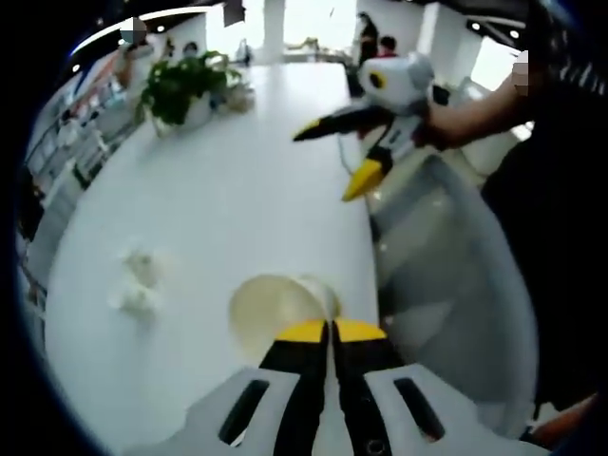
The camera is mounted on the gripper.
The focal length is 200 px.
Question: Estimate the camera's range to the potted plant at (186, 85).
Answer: About 37.9 centimetres

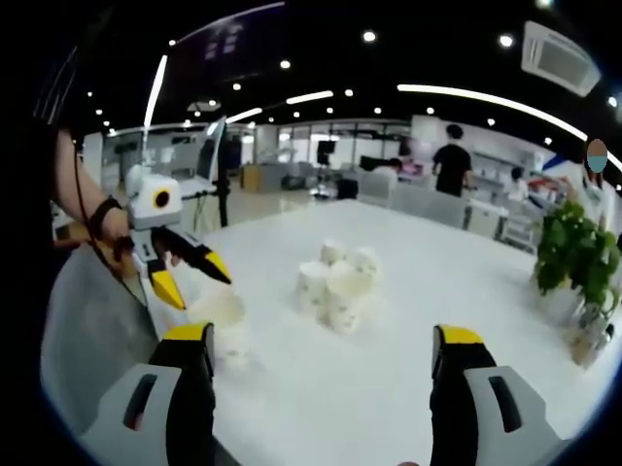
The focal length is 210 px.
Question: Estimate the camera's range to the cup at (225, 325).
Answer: About 18.3 centimetres

